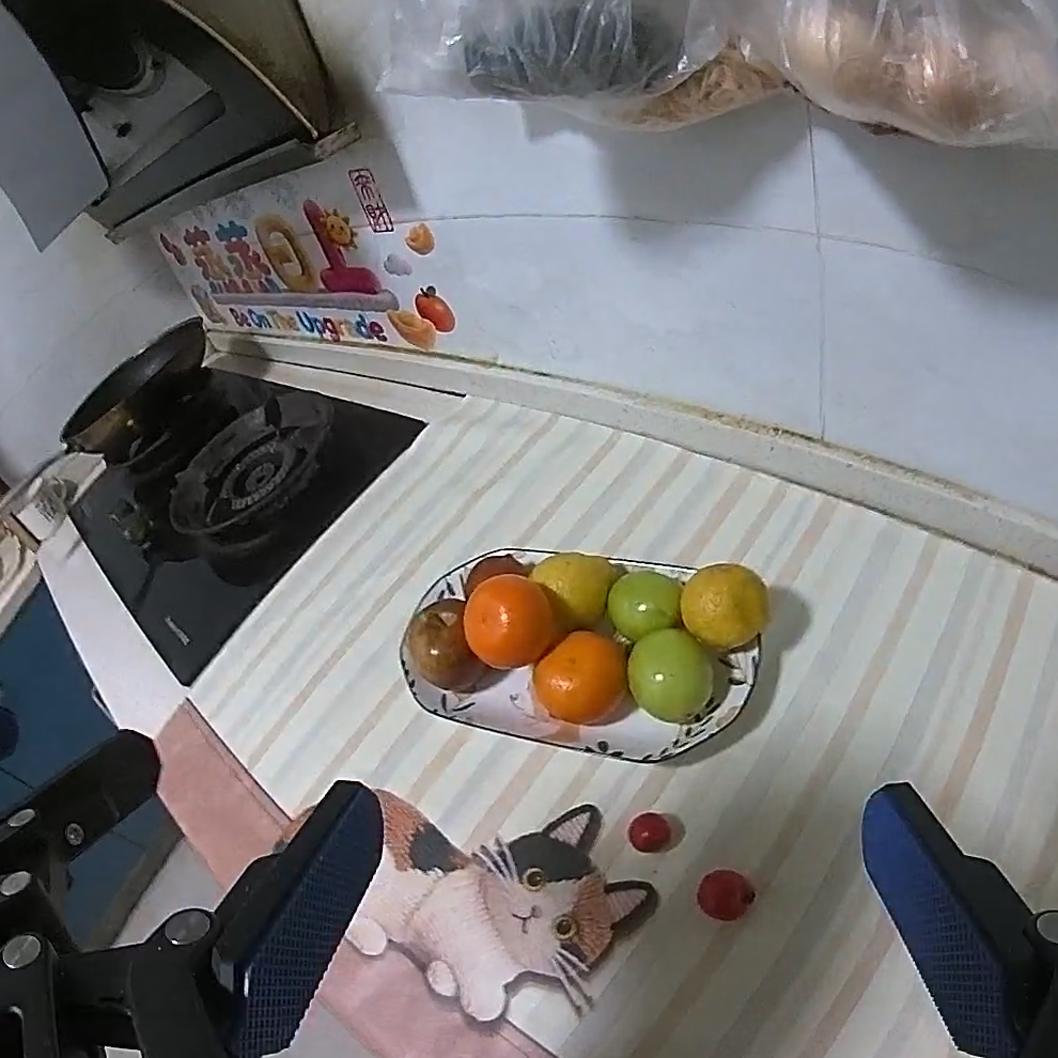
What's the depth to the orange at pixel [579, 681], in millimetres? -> 427 millimetres
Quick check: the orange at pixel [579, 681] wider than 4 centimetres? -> yes
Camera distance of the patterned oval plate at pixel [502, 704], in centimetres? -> 48.0 centimetres
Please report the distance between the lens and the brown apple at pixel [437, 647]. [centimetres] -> 45.6 centimetres
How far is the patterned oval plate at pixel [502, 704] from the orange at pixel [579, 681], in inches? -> 3.3 inches
